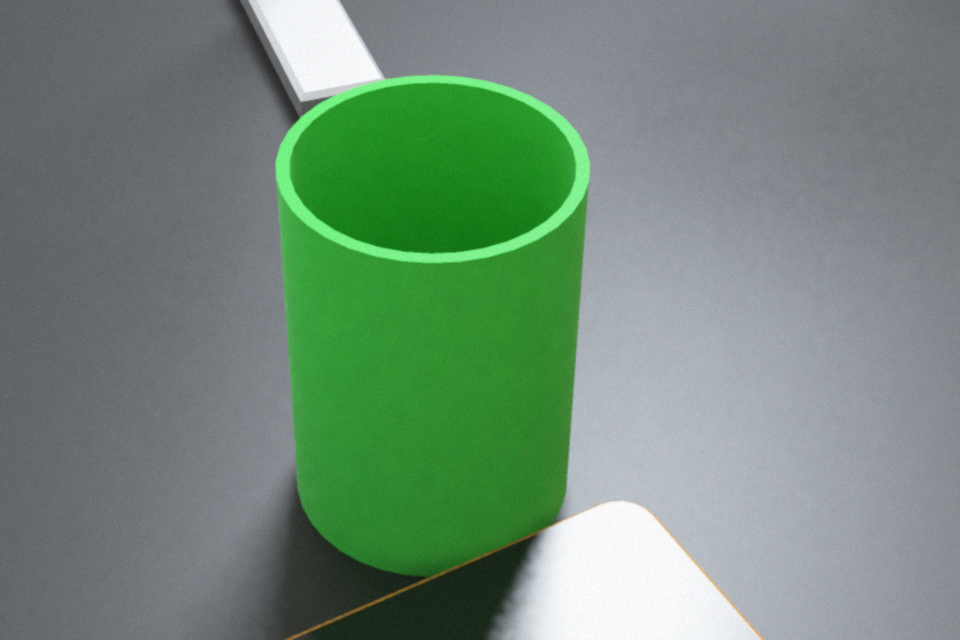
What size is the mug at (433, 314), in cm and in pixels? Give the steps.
Real size ≈ 12.3 cm
Edges: (433, 76), (433, 575)
Size in the image = 575 - 76 = 499 px
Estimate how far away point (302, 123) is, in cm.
42.6
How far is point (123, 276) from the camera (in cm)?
54.1
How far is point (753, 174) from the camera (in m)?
0.585
